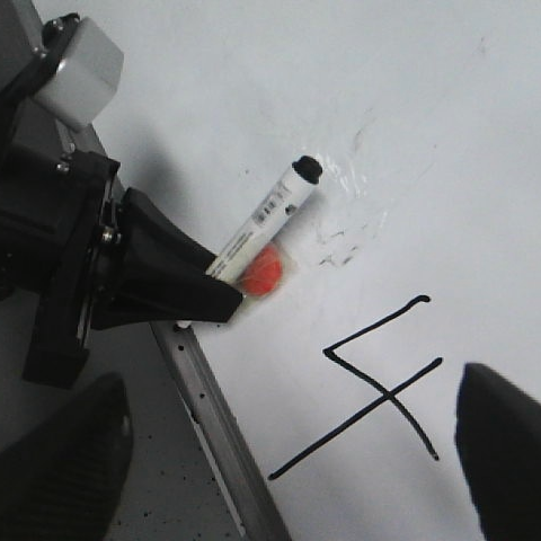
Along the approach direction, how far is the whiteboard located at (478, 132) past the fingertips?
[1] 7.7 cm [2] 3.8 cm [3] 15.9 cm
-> [3] 15.9 cm
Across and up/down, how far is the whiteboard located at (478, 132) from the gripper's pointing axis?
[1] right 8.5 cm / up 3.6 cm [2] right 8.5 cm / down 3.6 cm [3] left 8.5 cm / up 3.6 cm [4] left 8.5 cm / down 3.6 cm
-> [1] right 8.5 cm / up 3.6 cm
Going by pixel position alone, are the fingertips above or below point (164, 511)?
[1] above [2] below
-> [1] above
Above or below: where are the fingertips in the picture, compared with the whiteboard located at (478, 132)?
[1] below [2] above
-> [1] below
